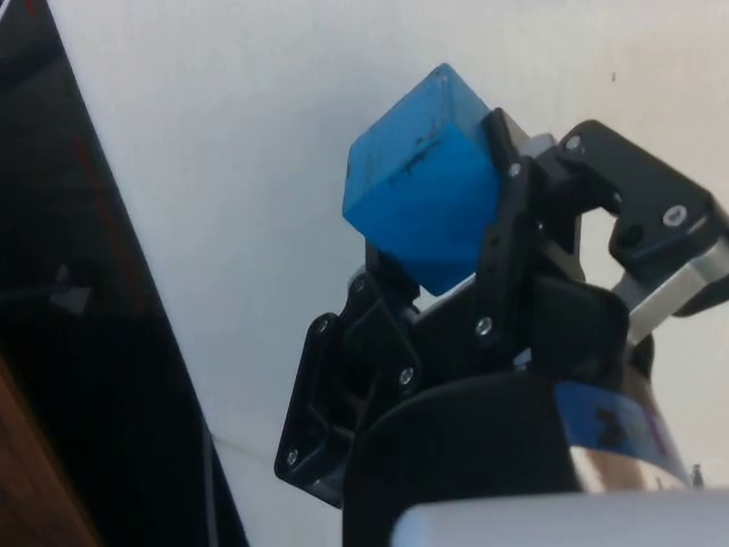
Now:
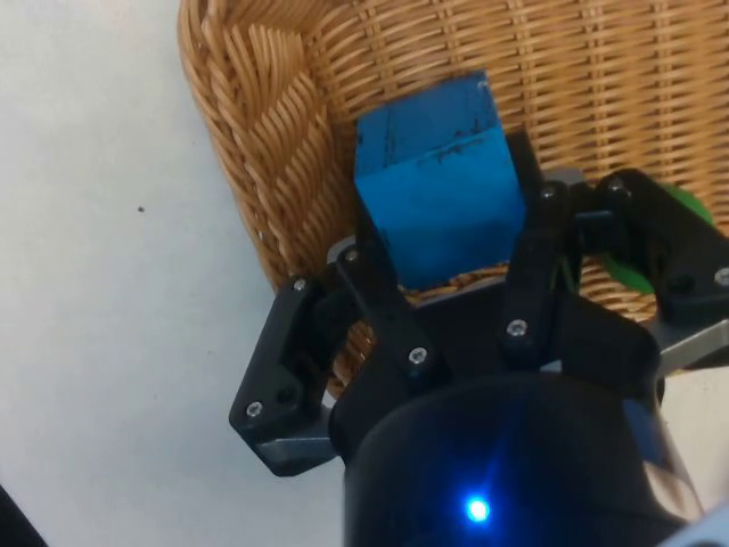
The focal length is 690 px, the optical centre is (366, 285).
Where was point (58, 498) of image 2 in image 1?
[149, 132]
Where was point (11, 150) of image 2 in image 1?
out of view
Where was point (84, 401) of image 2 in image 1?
out of view
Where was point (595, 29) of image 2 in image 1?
out of view
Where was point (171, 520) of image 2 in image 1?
[263, 177]
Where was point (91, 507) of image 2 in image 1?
[182, 149]
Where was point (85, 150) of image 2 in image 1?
out of view
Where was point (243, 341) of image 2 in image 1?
out of view
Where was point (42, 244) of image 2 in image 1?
out of view
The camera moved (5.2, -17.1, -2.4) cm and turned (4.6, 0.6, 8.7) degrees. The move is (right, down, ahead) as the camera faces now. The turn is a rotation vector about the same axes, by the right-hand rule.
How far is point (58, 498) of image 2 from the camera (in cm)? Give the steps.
Same point in image 1: (149, 132)
Lens distortion: small
Without the rotation = (149, 132) rotated by (-4.6, -0.6, -8.7) degrees = (127, 223)
Shift in y = 223 - 498 = -275 px
Pixels from centre = 223 - 285 = -62 px
Depth = (focal length · move down - pixels from centre · move ahead) / shift = (690 · (-17.1) - (-62) · (-2.4)) / (-275) = (-11799 - 148.8) / (-275) = -11947.8 / (-275) = 43.4 cm
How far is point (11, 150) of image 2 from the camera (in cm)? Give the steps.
Same point in image 1: out of view, so can't triangulate
Depth ≈ 30.8 cm
